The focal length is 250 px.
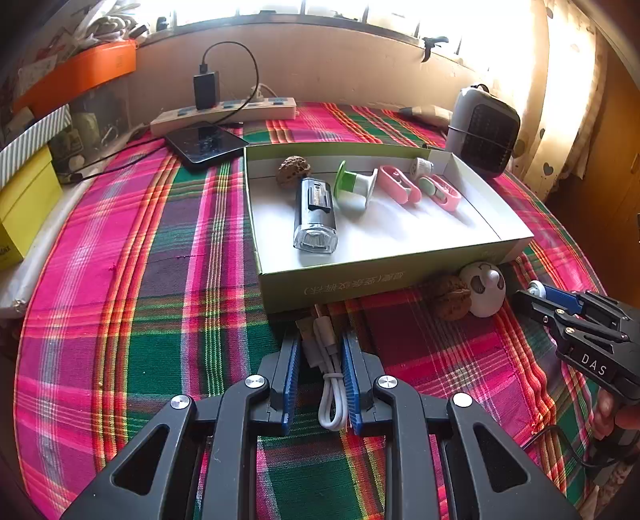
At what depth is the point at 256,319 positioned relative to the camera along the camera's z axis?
13.2cm

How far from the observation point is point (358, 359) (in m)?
0.092

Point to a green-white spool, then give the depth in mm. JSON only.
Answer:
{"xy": [354, 186], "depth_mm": 190}

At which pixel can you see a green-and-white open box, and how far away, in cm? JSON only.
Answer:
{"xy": [360, 280], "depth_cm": 13.0}

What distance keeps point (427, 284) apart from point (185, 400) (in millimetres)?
152

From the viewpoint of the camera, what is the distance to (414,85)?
455 mm

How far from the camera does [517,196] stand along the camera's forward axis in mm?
301

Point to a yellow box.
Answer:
(24, 204)

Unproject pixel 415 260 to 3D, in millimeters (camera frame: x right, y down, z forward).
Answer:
(53, -7, 130)

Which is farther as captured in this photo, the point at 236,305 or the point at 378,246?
the point at 378,246

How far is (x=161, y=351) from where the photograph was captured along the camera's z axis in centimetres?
11.2

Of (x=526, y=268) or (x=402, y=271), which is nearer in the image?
(x=402, y=271)

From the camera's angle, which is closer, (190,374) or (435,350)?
(190,374)

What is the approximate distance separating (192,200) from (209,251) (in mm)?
71

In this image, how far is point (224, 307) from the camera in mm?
134

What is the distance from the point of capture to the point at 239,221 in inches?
7.05

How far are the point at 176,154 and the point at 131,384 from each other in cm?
27.1

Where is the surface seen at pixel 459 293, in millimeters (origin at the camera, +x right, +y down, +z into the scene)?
(83, 12, 130)

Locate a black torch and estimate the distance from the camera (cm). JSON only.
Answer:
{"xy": [314, 216], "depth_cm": 15.4}

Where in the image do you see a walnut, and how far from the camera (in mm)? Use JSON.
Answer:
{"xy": [294, 168], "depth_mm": 188}

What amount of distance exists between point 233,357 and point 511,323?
0.195 metres

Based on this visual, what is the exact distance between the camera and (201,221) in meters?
0.177

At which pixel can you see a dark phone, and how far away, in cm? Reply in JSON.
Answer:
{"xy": [206, 142], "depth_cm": 25.3}
